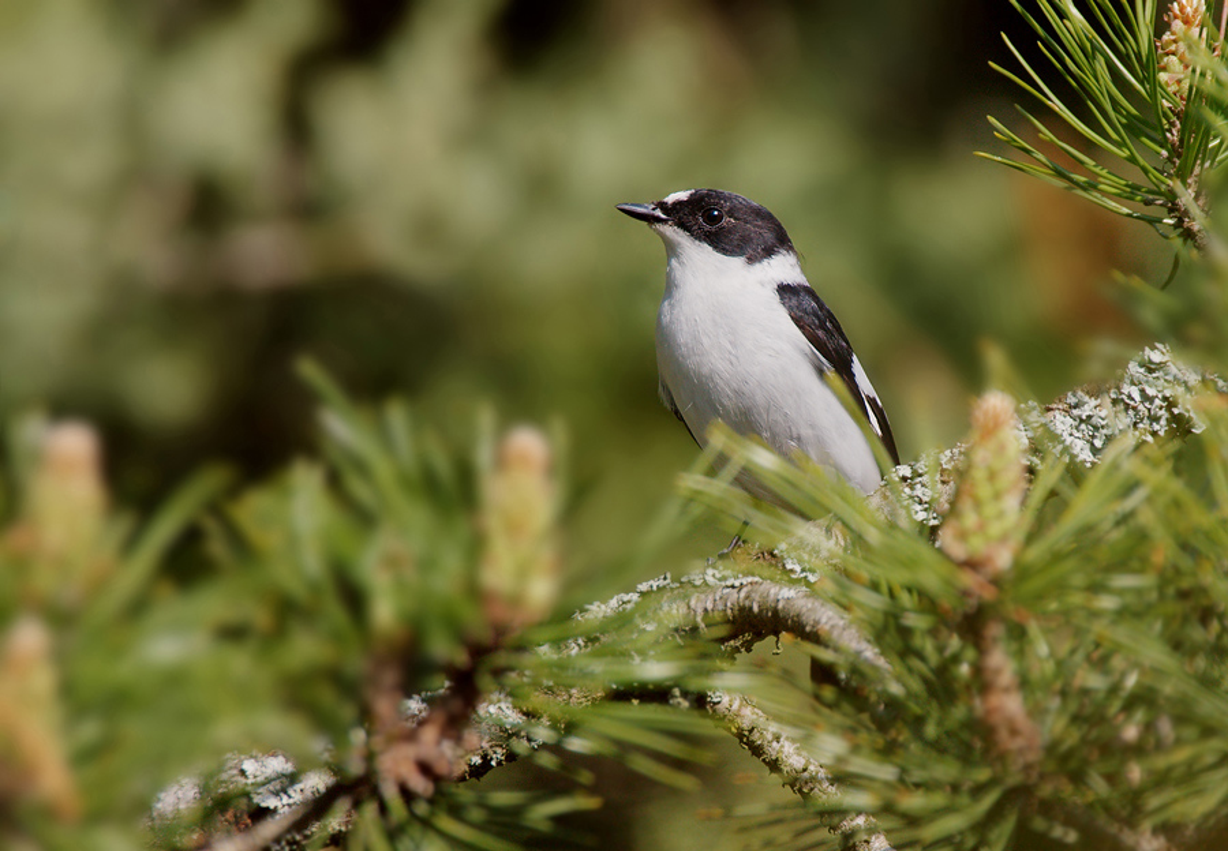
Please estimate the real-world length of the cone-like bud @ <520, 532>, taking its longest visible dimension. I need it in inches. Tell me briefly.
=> About 1.3 inches.
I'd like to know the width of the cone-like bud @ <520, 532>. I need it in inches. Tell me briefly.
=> The cone-like bud @ <520, 532>: about 0.4 inches.
